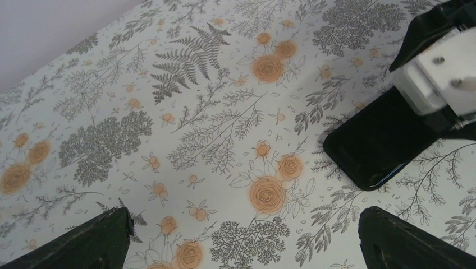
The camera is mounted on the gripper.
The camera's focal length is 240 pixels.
I want to know the distance between the gripper fingertips and the phone at x=380, y=139. In inches, please. Roughly is fine. Leave out the unit. -> 9
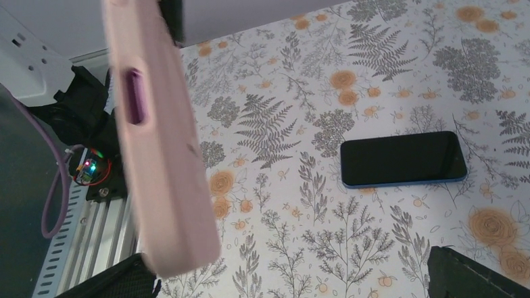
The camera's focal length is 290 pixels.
I want to know the distance between the gripper fingertips and the dark phone at x=414, y=159. In inches, please. Roughly is fine. Leave out the unit. -> 12
